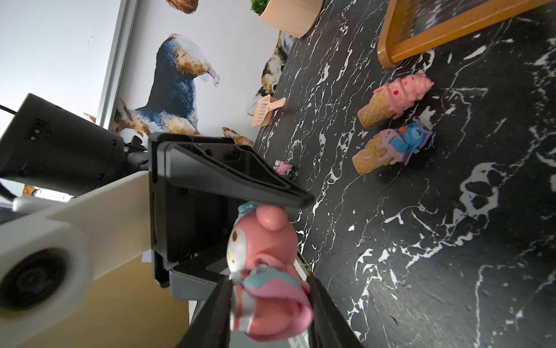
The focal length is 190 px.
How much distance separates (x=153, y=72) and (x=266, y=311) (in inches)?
25.78

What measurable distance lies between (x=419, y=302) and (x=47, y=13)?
822 mm

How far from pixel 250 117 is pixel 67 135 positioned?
1.919ft

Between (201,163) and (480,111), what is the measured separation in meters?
0.24

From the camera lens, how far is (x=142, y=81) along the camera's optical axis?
1.783ft

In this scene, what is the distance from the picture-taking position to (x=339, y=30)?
1.274 feet

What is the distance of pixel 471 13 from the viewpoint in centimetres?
17.7

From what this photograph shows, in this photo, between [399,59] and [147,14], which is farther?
[147,14]

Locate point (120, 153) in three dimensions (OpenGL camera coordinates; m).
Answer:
(-0.120, 0.017, -0.157)

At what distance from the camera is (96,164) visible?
0.467 ft

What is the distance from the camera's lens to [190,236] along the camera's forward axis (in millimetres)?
121

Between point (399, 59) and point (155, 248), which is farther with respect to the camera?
point (399, 59)

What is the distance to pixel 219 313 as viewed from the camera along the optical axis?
0.07 m

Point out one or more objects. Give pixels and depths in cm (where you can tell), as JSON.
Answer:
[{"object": "pink-and-white doll figurine", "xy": [265, 241], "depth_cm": 8.7}, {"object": "small toy", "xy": [282, 167]}]

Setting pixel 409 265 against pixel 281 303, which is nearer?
pixel 281 303

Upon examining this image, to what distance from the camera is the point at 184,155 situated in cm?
9.6

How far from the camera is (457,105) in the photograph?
187 mm

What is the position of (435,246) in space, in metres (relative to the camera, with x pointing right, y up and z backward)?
(0.149, -0.059, -0.175)
